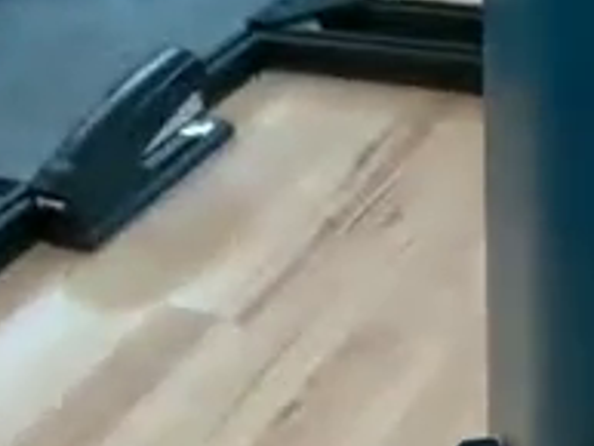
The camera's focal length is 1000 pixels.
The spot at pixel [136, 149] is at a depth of 54.9 cm.
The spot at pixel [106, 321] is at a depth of 46.8 cm.
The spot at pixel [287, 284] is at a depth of 46.3 cm.
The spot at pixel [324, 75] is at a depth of 64.9 cm.
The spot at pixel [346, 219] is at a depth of 50.0 cm.
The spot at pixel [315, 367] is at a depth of 40.8 cm.
